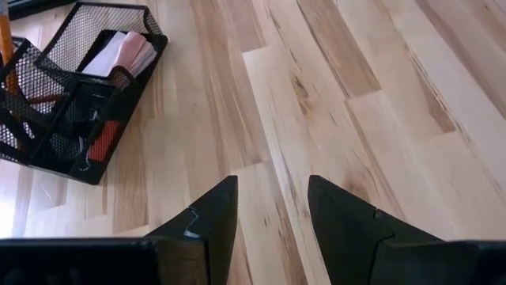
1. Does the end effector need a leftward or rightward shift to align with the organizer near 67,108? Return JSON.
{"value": "left"}
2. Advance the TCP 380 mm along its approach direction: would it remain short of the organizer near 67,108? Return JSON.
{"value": false}
